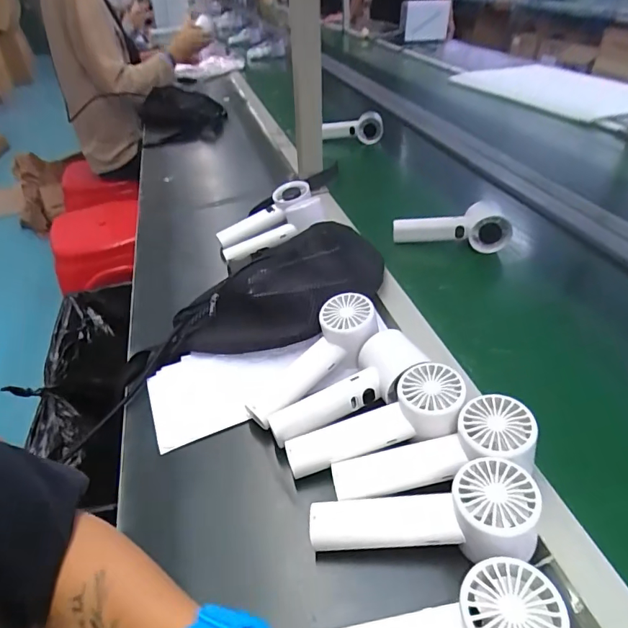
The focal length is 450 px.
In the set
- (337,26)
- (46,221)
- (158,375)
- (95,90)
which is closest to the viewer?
(158,375)

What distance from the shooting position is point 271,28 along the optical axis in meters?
2.026

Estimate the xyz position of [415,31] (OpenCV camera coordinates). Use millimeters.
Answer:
(392, -1096, 1759)

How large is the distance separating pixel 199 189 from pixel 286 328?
0.589 m

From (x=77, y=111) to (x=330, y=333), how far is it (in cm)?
153.0

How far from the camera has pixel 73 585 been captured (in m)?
0.251

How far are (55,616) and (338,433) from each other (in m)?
0.220

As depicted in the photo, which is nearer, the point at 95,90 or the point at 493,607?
the point at 493,607

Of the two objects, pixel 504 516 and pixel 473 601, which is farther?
pixel 504 516

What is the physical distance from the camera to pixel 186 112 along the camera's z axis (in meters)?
1.110

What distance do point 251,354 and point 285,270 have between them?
117 mm

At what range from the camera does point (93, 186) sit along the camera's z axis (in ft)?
5.868

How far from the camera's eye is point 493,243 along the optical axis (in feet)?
2.060

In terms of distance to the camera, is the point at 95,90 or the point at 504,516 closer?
the point at 504,516

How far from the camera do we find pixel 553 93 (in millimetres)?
1253

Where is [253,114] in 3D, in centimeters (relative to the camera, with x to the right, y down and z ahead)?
(-16.4, -53.7, 122.3)

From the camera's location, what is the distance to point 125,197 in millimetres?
1699

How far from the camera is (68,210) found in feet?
5.481

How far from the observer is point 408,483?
0.341m

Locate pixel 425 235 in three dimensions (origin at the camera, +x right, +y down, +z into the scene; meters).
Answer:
(0.159, -0.111, 0.644)

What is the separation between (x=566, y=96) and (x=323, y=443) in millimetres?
1310

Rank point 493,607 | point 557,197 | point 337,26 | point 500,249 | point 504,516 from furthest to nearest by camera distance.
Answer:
point 337,26 → point 557,197 → point 500,249 → point 504,516 → point 493,607

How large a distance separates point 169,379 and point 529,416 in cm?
35.2
